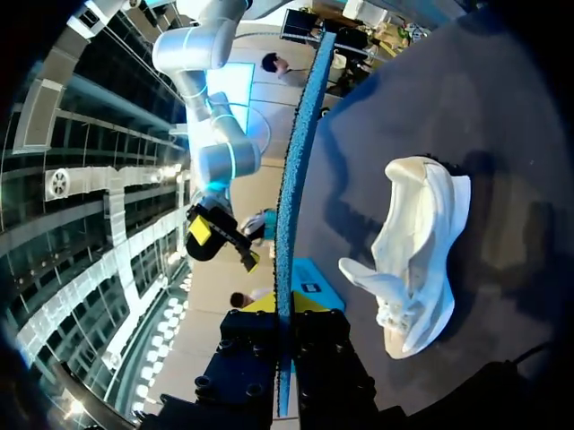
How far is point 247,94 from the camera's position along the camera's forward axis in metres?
1.499

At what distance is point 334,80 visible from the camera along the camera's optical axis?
5.180ft

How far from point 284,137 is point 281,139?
0.049m

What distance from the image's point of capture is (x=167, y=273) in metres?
5.887

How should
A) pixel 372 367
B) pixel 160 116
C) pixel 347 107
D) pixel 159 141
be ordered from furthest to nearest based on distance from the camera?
pixel 159 141 → pixel 160 116 → pixel 347 107 → pixel 372 367

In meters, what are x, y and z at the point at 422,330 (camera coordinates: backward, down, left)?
(-0.161, 0.140, -0.173)

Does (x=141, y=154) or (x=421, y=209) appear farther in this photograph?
(x=141, y=154)

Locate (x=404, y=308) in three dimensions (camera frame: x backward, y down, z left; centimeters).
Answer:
(-15.9, 9.6, -12.8)

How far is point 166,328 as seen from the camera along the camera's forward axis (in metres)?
4.417

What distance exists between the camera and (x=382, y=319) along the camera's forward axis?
203mm

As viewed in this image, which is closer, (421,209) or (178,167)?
(421,209)

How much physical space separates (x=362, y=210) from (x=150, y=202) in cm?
675.4

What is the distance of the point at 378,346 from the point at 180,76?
765 mm

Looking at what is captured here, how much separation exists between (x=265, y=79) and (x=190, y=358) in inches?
123.32

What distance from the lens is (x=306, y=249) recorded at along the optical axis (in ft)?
2.896

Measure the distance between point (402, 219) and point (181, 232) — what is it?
7.745 meters

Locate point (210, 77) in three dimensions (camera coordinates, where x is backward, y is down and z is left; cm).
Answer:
(-127.9, -130.6, 69.2)

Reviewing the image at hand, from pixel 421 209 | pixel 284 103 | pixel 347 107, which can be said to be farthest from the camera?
pixel 284 103

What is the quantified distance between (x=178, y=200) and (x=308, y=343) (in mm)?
7726

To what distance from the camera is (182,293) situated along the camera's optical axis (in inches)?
223.55

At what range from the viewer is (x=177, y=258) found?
6.488 meters

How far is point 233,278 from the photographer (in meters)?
2.618

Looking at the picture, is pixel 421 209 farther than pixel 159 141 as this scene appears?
No
